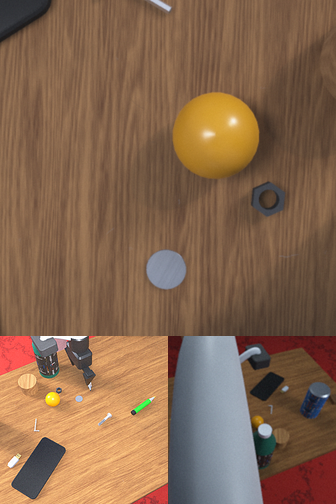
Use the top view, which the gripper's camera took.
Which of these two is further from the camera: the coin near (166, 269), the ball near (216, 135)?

coin

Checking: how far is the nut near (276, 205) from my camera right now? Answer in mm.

245

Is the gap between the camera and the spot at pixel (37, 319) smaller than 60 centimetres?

yes

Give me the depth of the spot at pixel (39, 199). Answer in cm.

25.9

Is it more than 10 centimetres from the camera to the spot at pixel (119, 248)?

yes

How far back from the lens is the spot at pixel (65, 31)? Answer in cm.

25.5

